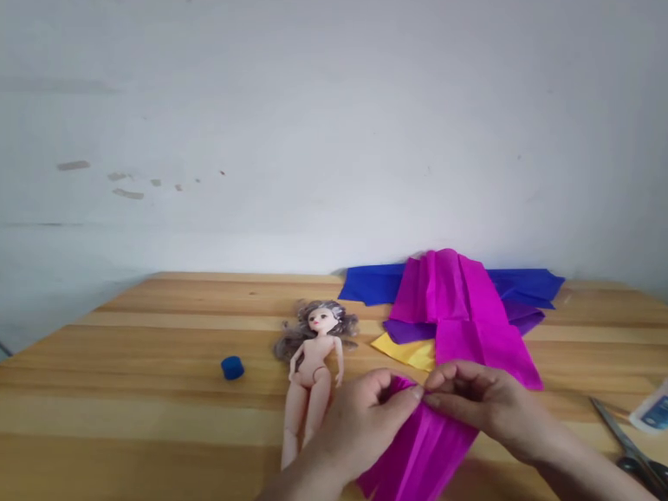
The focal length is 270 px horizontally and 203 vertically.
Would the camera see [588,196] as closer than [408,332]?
No

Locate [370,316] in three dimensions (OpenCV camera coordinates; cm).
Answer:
(7.4, 17.3, 54.5)

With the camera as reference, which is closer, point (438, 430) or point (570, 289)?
point (438, 430)

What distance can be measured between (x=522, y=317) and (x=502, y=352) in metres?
0.141

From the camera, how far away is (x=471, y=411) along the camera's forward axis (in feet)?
0.746

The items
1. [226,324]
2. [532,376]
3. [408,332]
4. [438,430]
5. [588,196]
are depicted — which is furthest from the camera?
[588,196]

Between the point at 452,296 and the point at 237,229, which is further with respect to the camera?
the point at 237,229

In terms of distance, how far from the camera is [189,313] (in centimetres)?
58.2

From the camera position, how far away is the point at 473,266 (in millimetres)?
617

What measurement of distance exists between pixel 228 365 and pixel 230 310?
191mm

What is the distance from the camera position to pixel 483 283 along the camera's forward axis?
57.7 centimetres

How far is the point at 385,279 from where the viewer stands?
0.655 metres

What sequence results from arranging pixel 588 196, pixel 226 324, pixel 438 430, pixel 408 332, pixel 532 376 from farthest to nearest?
pixel 588 196 > pixel 226 324 > pixel 408 332 > pixel 532 376 > pixel 438 430

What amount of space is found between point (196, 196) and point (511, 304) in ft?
2.462

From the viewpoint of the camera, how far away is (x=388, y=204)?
24.47 inches

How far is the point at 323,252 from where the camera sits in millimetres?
689

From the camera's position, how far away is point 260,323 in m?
0.539

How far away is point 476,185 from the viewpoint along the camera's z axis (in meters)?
0.581

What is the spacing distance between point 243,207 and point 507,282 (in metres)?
0.636

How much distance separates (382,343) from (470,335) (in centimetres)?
14.7

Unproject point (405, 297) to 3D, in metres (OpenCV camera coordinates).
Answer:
(0.151, 0.131, 0.570)

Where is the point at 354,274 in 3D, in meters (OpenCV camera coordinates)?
(0.052, 0.078, 0.684)

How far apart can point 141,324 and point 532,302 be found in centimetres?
77.1
